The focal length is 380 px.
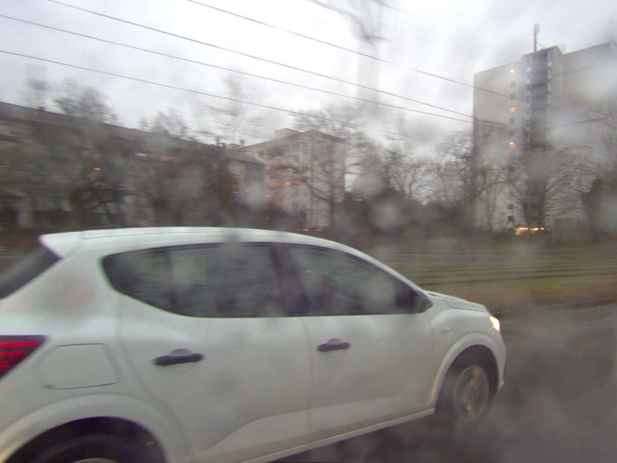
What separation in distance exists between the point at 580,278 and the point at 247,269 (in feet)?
43.9

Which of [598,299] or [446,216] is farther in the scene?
[446,216]

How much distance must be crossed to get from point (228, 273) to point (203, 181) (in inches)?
1272

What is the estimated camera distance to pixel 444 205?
1601 inches

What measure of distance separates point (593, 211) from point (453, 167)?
917 inches

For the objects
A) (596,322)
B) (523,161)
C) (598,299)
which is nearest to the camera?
(596,322)

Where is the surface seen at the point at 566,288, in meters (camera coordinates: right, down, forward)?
(6.25, 1.34, 9.24)

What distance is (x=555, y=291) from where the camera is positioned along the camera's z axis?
8.58 m

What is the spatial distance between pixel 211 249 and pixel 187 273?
0.60ft

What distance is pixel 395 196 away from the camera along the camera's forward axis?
41270 mm

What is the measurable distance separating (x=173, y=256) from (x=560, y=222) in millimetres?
51574

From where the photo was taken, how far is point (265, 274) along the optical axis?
7.23ft

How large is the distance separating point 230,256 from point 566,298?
8.70 m

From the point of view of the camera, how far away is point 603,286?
9.83 m

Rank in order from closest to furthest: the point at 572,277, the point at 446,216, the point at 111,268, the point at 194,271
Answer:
the point at 111,268 < the point at 194,271 < the point at 572,277 < the point at 446,216

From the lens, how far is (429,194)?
43.2 metres

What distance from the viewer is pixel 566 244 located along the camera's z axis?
147 ft

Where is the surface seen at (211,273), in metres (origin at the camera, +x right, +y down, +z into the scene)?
(-0.54, 0.23, 2.11)

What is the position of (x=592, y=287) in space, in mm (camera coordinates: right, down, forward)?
(7079, 1332, 9507)

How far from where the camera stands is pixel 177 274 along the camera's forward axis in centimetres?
216

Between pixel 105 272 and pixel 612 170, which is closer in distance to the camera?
pixel 105 272

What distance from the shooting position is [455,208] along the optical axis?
41068 millimetres

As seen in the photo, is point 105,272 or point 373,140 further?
point 373,140
